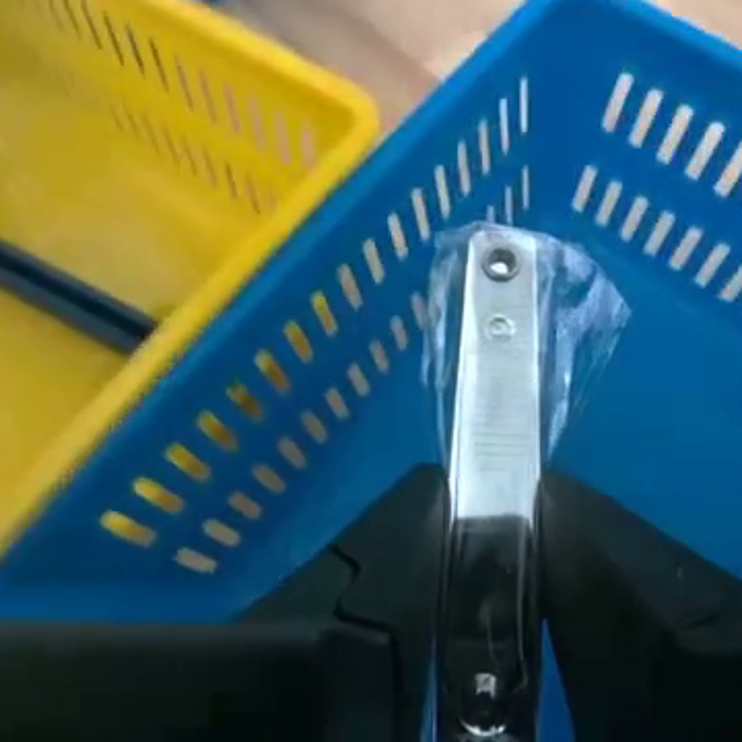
- the yellow bin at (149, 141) from fingertips, gripper axes: 85 mm left, 51 mm up, 87 mm forward
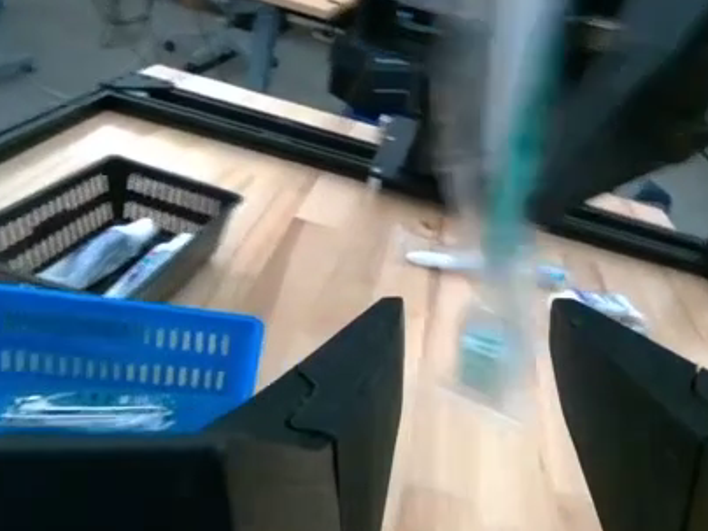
- the blue basket at (13, 340) from fingertips, gripper axes: 234 mm left, 104 mm down, 166 mm forward
